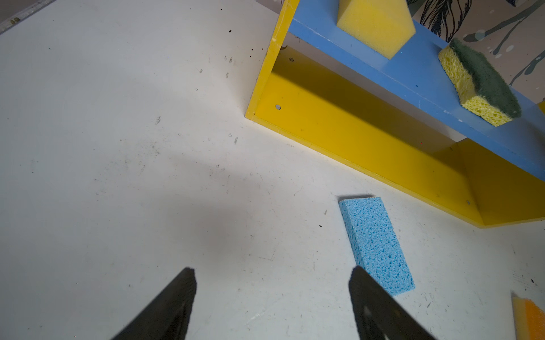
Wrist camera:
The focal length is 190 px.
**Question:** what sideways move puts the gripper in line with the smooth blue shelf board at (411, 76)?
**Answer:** 15.7 cm to the right

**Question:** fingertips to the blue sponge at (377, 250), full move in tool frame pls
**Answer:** 14.5 cm to the right, 12.7 cm down, 12.2 cm forward

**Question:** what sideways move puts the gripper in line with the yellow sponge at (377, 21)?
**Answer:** 10.4 cm to the right

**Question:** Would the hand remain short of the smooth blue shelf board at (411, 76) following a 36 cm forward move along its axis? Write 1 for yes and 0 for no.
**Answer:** 0

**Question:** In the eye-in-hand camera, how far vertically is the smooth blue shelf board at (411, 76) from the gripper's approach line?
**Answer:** 7.6 cm up

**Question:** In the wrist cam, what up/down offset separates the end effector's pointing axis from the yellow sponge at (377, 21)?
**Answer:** 12.2 cm up

